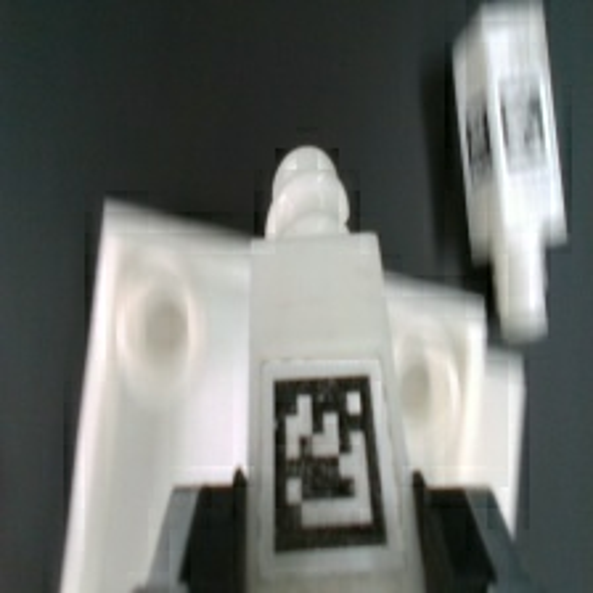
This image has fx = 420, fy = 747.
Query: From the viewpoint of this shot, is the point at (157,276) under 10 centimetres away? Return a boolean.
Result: false
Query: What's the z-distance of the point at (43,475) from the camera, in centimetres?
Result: The depth is 19.1 centimetres.
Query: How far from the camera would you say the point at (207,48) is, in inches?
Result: The point at (207,48) sits about 8.0 inches away.
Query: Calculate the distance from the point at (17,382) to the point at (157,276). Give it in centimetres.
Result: ~6.8 centimetres
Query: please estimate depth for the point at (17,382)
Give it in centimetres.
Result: Roughly 19.1 centimetres.
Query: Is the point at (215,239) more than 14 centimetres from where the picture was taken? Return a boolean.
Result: true
